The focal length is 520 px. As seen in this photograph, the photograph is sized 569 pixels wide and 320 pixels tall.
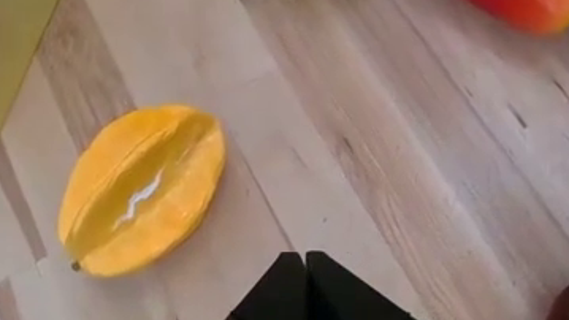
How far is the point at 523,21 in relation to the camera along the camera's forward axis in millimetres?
266

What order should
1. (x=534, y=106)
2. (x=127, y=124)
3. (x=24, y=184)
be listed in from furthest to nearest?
(x=24, y=184) → (x=534, y=106) → (x=127, y=124)

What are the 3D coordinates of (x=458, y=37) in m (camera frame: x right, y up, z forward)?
(0.097, 0.068, 0.297)

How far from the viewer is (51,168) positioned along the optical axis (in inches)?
12.34

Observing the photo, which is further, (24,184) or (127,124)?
(24,184)

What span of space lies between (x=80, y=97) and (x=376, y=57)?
0.185 meters

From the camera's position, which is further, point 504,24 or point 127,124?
point 504,24

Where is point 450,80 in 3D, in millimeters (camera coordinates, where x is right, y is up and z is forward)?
(91, 44, 292)

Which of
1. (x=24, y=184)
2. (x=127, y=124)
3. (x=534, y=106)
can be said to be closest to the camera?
(x=127, y=124)

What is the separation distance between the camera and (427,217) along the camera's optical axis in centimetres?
27.5

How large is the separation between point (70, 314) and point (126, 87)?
14.1 centimetres

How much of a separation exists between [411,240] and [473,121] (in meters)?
0.072

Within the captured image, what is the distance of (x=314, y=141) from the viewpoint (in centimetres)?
29.4

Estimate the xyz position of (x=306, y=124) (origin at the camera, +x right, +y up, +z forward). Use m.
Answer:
(0.012, 0.020, 0.297)

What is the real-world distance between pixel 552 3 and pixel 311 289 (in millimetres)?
225

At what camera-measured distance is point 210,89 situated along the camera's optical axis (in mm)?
311

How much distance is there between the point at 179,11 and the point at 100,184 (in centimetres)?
13.8

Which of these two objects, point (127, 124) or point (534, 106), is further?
point (534, 106)

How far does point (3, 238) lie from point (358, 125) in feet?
0.742

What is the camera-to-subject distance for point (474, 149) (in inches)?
11.03

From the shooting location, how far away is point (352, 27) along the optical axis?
308 mm

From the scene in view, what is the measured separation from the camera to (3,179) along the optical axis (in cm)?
31.7

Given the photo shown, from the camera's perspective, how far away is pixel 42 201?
0.309m
